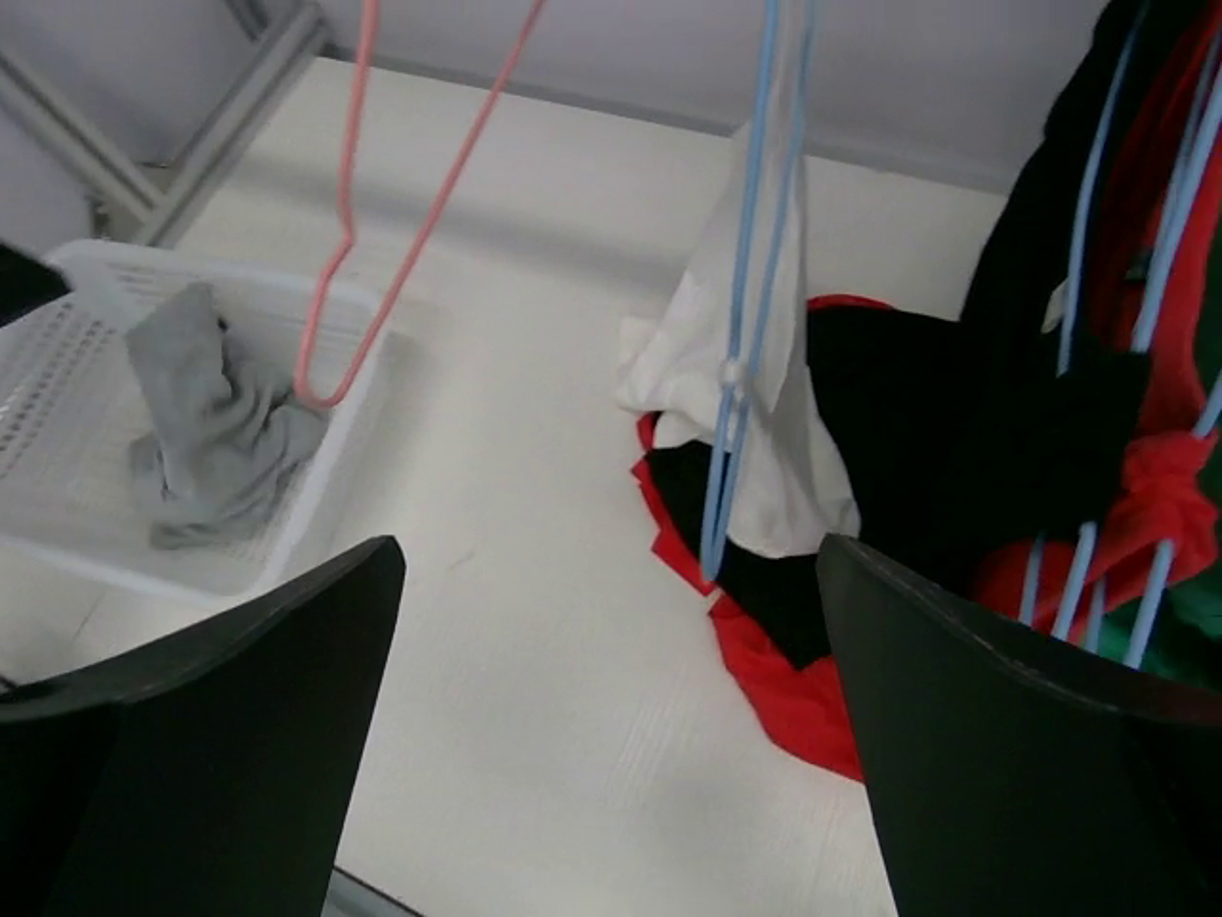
Does the grey garment at <231, 438> span more than 0.3 m in width? Yes or no?
Answer: no
From the grey garment at <231, 438>, in which camera directions and by how much does the white basket at <73, 409> lie? Left/right, up/down, forward/back please.
Answer: left: 0.197 m, up: 0.030 m and forward: 0.096 m
